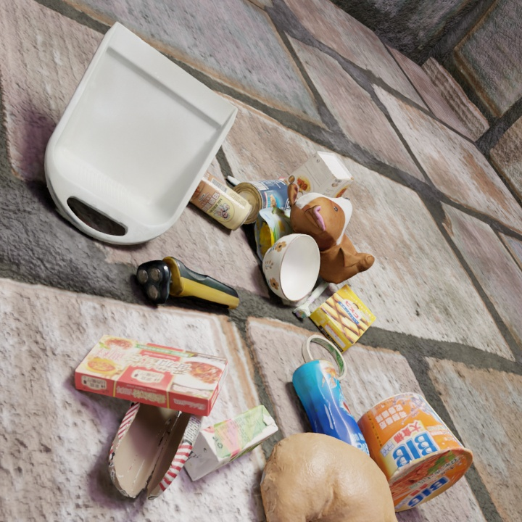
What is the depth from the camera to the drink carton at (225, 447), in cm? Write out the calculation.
Opposite edges: (184, 469), (274, 420)
True span across the view ≈ 12.1 cm
Apparent span = √((274 − 184)² + (469 − 420)²) = 102 px
Focal length ≈ 670 px
Distance = focal length × true span ÷ apparent span = 670 × 12.1 ÷ 102 = 79.5 cm
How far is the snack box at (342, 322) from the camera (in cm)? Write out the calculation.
Opposite edges: (327, 299), (360, 337)
True span across the view ≈ 9.1 cm
Apparent span = √((360 − 327)² + (337 − 299)²) = 50 px
Distance = focal length × true span ÷ apparent span = 670 × 9.1 ÷ 50 = 121.9 cm
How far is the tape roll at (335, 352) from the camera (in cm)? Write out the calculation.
Opposite edges: (303, 343), (345, 368)
True span across the view ≈ 7.8 cm
Apparent span = √((345 − 303)² + (368 − 343)²) = 49 px
Distance = focal length × true span ÷ apparent span = 670 × 7.8 ÷ 49 = 106.7 cm
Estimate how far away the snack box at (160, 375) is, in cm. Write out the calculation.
Opposite edges: (79, 364), (218, 393)
True span across the view ≈ 15.8 cm
Apparent span = √((218 − 79)² + (393 − 364)²) = 142 px
Distance = focal length × true span ÷ apparent span = 670 × 15.8 ÷ 142 = 74.5 cm
